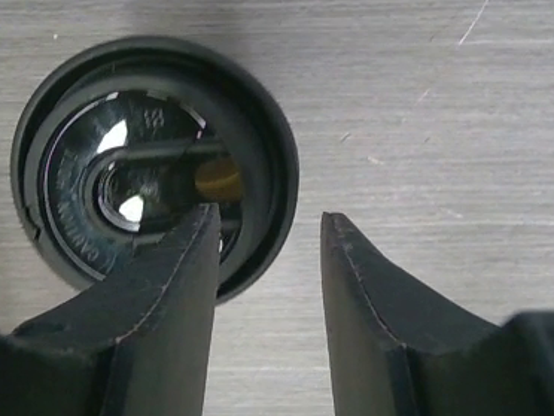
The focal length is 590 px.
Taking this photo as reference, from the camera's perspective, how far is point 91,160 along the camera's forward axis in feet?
0.535

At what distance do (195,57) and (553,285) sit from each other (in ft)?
0.771

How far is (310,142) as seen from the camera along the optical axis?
285mm

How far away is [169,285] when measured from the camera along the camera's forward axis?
9.4cm

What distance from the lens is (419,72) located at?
0.273 meters

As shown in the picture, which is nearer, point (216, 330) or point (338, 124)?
point (338, 124)

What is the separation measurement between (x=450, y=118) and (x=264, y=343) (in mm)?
153

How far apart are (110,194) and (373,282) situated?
0.096 meters

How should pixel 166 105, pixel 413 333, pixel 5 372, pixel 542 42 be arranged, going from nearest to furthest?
pixel 5 372 < pixel 413 333 < pixel 166 105 < pixel 542 42

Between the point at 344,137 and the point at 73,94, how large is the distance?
0.154m

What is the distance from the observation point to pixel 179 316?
3.54 inches

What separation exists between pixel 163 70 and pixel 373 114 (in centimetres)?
14.4

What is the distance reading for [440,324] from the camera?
7.7 cm

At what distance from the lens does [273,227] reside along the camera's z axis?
177 mm

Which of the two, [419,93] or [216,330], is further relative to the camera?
[216,330]

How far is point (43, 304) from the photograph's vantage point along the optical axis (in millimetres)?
317

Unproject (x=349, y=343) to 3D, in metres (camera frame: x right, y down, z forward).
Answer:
(0.011, 0.020, 0.091)

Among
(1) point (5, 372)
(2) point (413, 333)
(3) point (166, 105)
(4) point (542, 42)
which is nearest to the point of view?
(1) point (5, 372)

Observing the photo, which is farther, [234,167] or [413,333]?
[234,167]

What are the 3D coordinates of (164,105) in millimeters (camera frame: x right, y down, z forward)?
(-31, -28, 158)

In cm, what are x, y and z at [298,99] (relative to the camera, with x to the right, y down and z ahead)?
(1.0, -5.3, 27.8)

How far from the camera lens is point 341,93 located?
27.7cm

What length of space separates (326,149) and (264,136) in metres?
0.123
